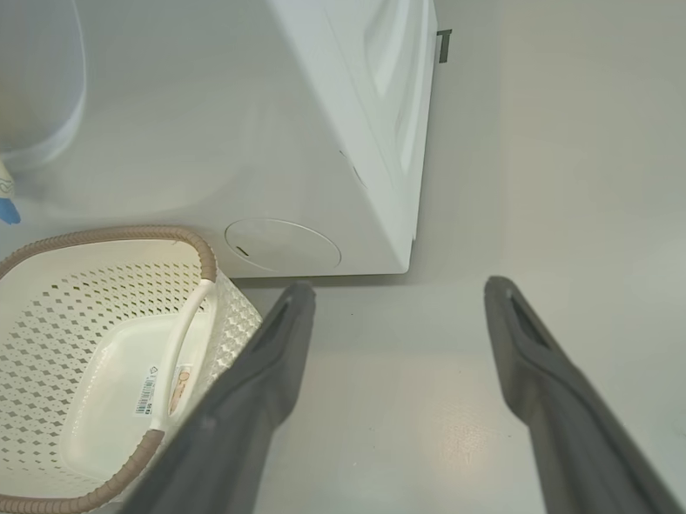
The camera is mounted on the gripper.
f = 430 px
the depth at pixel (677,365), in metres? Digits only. 0.308
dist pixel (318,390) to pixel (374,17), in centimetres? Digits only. 33.7
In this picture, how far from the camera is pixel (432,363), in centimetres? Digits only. 38.8
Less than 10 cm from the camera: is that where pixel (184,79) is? No
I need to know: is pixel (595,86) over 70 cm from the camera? No
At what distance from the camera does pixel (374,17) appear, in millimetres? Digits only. 335
